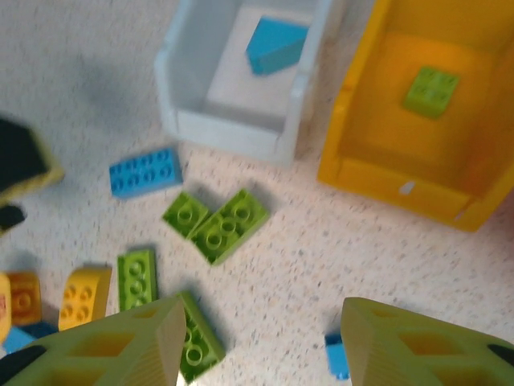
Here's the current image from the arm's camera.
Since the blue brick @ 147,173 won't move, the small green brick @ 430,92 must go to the left in the image to meet it.
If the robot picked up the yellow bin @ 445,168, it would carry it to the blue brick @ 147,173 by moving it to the left in the frame.
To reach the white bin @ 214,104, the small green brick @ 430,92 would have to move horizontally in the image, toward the left.
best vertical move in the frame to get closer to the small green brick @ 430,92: up
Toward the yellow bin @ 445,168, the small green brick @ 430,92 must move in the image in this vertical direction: down.
